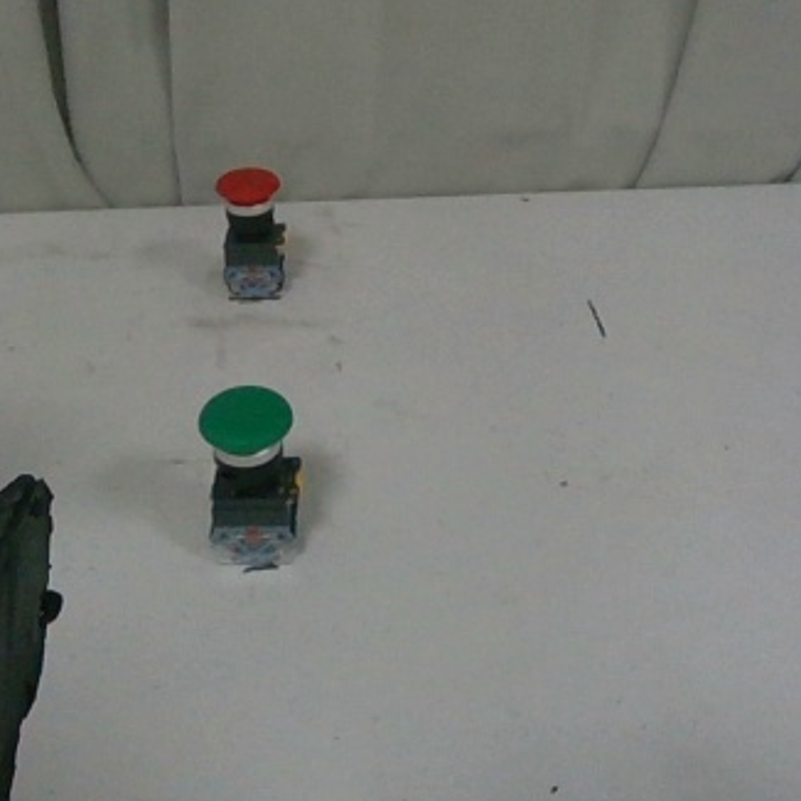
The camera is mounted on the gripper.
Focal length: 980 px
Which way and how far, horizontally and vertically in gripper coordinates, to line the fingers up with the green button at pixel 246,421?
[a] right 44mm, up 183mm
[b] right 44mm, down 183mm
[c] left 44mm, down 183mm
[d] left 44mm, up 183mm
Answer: [c]
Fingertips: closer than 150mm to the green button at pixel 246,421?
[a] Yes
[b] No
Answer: [b]
